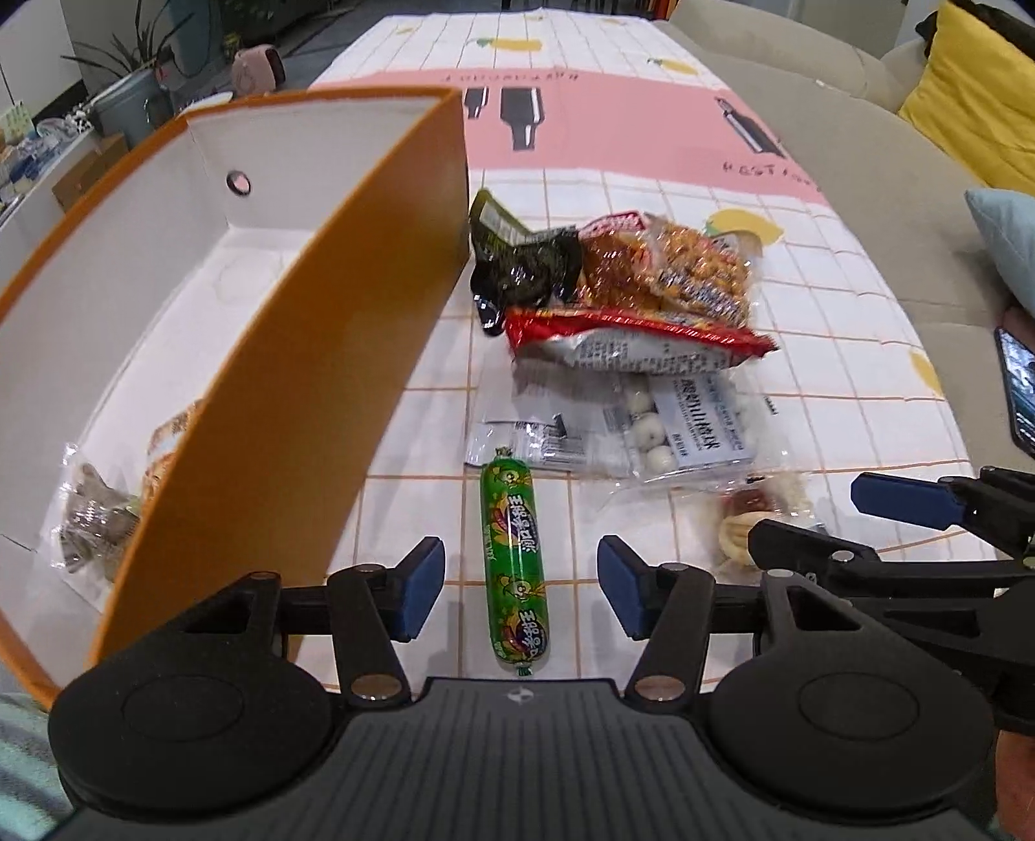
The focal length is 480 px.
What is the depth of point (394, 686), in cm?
5.9
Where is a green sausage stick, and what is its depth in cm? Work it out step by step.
Location: (515, 585)
Endpoints: (485, 564), (541, 560)
Size in pixels = √((541 − 485)² + (564 − 560)²) = 56 px
Physical size ≈ 2.2 cm
Depth = focal length × physical size / size in pixels = 480 × 2.2 / 56 = 18.9 cm
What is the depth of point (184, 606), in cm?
10.1
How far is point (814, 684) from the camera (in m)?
0.05
